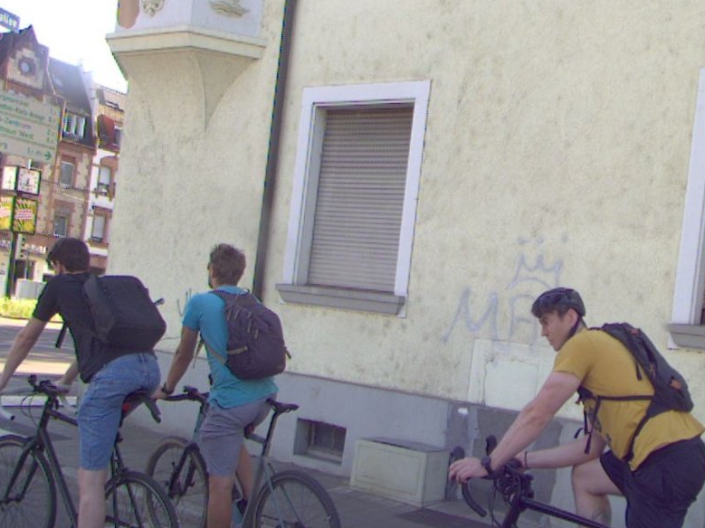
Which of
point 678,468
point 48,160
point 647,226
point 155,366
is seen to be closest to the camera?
point 678,468

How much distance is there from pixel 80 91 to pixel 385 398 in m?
69.0

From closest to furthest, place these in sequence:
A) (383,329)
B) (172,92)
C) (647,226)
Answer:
(647,226), (383,329), (172,92)

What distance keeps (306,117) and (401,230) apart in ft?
5.28

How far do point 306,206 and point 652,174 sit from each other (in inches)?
141

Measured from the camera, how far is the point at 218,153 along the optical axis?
32.4ft

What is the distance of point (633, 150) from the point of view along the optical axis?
697 cm

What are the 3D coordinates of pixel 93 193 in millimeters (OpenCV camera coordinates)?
(-18985, -4863, 70158)

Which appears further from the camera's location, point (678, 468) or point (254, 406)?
point (254, 406)

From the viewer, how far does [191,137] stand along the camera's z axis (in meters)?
10.2

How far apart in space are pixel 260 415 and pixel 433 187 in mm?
3548

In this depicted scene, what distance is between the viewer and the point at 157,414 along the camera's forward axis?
448 centimetres

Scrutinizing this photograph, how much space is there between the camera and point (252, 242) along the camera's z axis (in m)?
9.43

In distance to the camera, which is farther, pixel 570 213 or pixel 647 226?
pixel 570 213

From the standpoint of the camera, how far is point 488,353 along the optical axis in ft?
24.8

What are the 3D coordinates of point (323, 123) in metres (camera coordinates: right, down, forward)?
(-0.26, -1.35, 9.18)

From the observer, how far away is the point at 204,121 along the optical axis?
32.9ft

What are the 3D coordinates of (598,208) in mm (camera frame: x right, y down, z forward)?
(1990, -438, 7076)

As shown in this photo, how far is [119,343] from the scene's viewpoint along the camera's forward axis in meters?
4.46

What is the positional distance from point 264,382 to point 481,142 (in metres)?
3.52

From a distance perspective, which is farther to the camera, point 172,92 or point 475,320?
point 172,92

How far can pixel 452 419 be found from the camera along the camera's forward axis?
7.62 m

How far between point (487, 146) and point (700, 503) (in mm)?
4867
